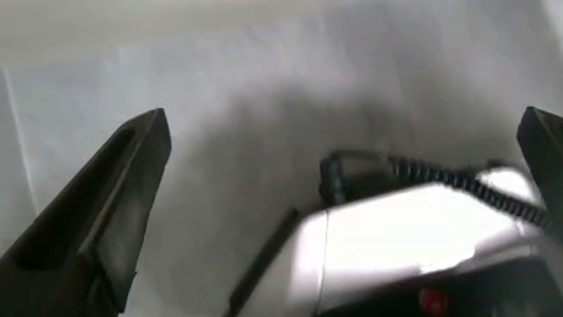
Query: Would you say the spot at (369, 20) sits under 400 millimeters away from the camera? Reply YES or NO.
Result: NO
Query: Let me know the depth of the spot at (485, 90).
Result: ~705 millimeters
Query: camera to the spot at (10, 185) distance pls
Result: ~625 millimeters
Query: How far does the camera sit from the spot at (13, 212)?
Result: ~619 millimeters
